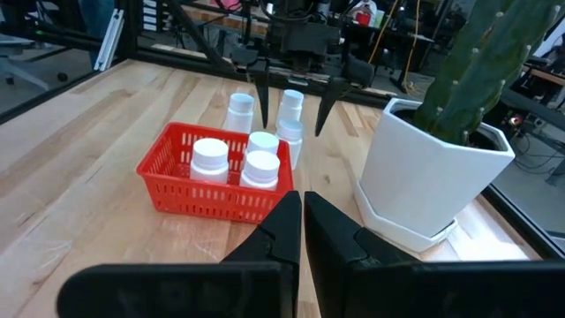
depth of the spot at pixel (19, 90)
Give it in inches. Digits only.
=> 81.7
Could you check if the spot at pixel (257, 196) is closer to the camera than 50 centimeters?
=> yes
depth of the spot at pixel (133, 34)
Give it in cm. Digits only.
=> 66.3
